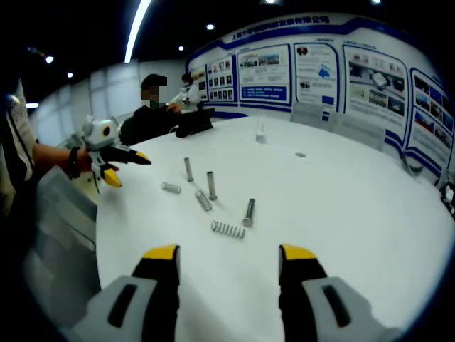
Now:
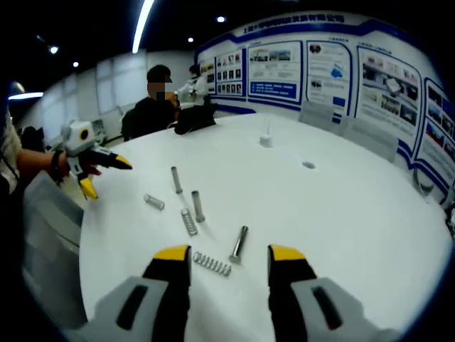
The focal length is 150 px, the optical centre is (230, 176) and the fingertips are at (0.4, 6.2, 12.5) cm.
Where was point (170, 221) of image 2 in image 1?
[187, 203]
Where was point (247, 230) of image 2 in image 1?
[254, 202]
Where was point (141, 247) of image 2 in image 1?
[163, 225]
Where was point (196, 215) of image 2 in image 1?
[210, 194]
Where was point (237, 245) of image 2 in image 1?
[249, 211]
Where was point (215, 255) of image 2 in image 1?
[230, 222]
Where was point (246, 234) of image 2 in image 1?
[254, 204]
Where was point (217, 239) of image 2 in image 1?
[230, 212]
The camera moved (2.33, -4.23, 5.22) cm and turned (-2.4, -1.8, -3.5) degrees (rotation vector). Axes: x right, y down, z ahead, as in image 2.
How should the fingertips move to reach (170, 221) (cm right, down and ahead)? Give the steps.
Match in image 1: (187, 203)
Lens distortion: too large to triangulate
Depth ≈ 23.1 cm
Right of the camera ≈ -10.0 cm
Down from the camera ≈ 7.7 cm
Offset = (right, down, depth) - fingertips = (-10.0, 7.7, 23.1) - (0.4, 6.2, 12.5) = (-10.4, 1.5, 10.6) cm
Between the fingers? no
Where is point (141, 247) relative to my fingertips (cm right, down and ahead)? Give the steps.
Match in image 1: (163, 225)
Lens distortion: too large to triangulate
Depth ≈ 18.2 cm
Right of the camera ≈ -13.6 cm
Down from the camera ≈ 10.9 cm
Offset = (right, down, depth) - fingertips = (-13.6, 10.9, 18.2) - (0.4, 6.2, 12.5) = (-14.0, 4.7, 5.7) cm
Between the fingers? no
